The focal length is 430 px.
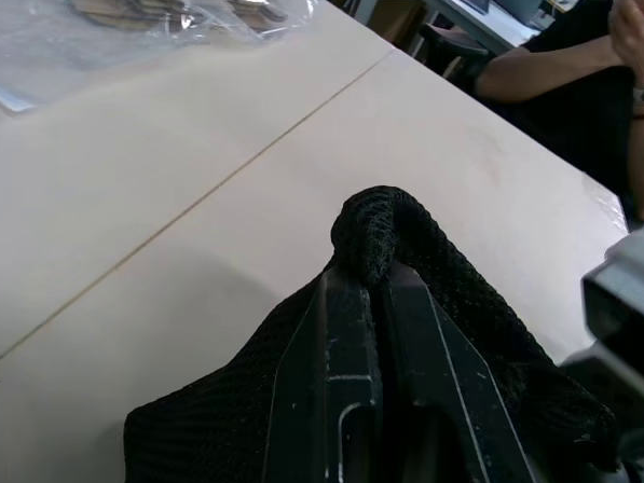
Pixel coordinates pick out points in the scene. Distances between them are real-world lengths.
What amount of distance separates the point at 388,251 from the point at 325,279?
0.014 metres

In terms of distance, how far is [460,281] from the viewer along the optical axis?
0.111 m

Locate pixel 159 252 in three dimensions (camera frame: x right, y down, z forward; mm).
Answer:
(-85, 6, 223)

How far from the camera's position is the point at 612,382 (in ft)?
0.469

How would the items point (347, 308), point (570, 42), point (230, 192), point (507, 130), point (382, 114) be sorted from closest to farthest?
point (347, 308), point (230, 192), point (382, 114), point (507, 130), point (570, 42)

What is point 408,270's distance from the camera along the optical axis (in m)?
0.082

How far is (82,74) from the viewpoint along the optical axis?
0.922 ft

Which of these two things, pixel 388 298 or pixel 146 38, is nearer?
pixel 388 298

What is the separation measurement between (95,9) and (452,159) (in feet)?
1.152

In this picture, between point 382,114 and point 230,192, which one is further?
point 382,114

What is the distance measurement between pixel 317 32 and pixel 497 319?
48.5 cm

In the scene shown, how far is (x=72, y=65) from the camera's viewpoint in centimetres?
28.2

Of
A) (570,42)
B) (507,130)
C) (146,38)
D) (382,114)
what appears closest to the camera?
(146,38)

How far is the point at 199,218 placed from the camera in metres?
0.250

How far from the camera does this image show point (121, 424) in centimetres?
16.4

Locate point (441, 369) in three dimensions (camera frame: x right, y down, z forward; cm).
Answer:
(1.7, 1.8, 6.1)

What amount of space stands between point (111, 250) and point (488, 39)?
1175 millimetres

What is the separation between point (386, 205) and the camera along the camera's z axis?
9.3cm

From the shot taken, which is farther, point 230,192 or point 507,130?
point 507,130

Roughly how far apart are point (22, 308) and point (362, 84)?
402 millimetres

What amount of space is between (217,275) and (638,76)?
741 mm

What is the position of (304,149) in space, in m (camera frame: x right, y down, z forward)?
(-0.014, -0.075, 0.345)

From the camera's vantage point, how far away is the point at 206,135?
0.302 meters
